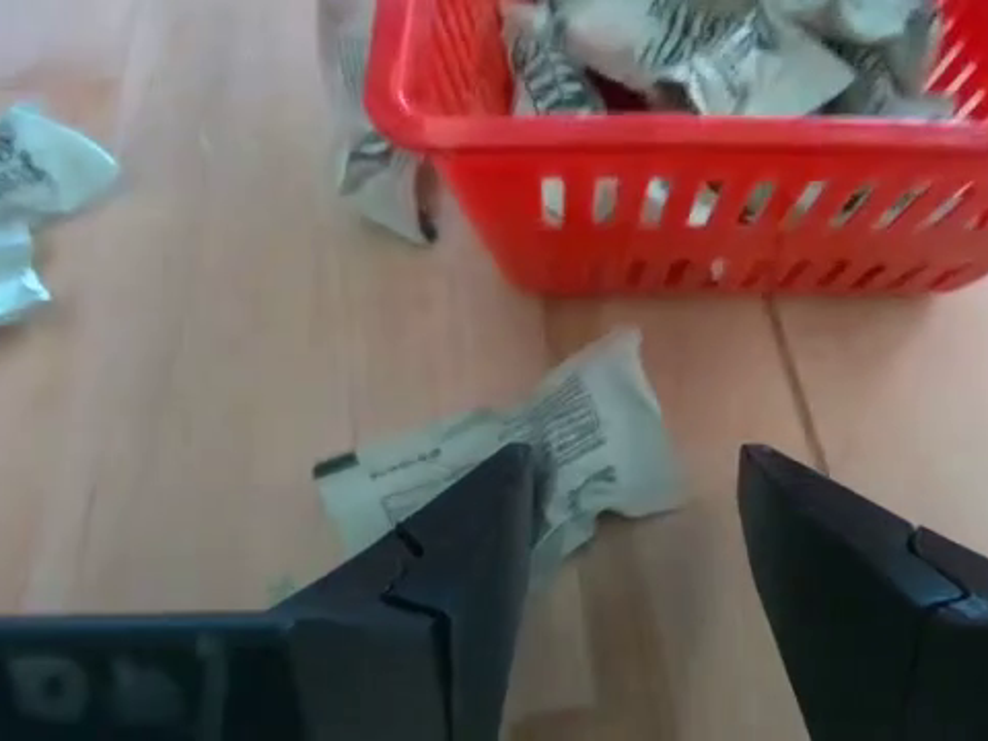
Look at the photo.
Relative to the jaws, the side-to-side position of the red basket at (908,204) is 3.6 cm to the right.
Going by the hand-eye camera, the hand must shift toward the red basket up.
